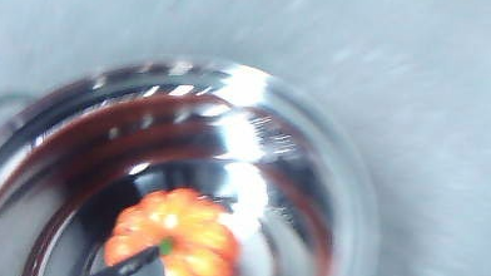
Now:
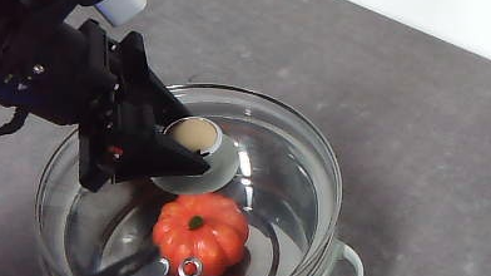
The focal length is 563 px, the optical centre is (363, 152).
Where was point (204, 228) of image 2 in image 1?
[176, 254]
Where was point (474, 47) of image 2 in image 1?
out of view
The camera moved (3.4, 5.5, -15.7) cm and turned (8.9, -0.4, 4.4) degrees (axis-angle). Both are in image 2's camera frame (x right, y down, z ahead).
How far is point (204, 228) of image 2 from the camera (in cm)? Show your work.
Match in image 1: (176, 254)
Lens distortion: small
Without the rotation = (176, 254) rotated by (-8.9, 0.4, -4.4) degrees = (184, 362)
Shift in y = 362 - 228 = 134 px
Pixels from centre = 362 - 152 = 210 px
Depth = (focal length × move down - pixels from centre × move ahead) / shift = (563 × 5.5 - 210 × (-15.7)) / 134 = (3096.5 - (-3297)) / 134 = 6393.5 / 134 = 47.7 cm
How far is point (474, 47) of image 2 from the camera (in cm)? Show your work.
Match in image 1: out of view, so can't triangulate
Depth by eye ≈ 83.5 cm
